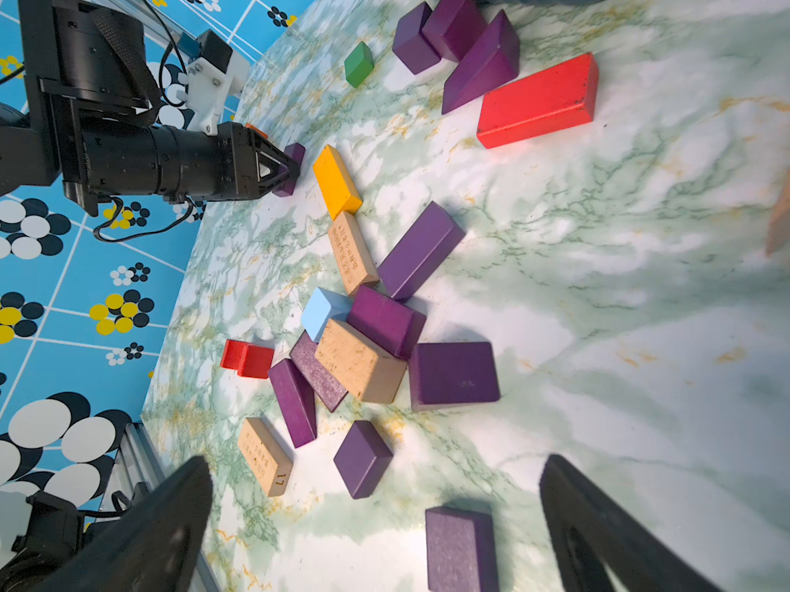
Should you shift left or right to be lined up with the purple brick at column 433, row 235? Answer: right
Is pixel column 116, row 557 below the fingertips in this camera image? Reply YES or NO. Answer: YES
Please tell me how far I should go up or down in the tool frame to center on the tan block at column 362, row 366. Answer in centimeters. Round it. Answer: 5 cm down
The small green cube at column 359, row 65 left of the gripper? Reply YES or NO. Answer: YES
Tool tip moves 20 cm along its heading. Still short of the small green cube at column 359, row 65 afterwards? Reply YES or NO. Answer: YES
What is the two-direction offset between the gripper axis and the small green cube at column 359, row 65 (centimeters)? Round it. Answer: 1 cm to the left and 12 cm up
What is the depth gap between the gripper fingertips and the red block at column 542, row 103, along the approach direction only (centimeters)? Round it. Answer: approximately 14 cm
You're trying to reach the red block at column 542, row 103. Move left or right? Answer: right
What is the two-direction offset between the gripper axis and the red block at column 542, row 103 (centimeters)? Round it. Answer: 9 cm to the right and 9 cm up
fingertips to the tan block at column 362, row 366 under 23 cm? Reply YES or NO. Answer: YES
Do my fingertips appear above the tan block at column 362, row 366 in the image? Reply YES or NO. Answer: NO
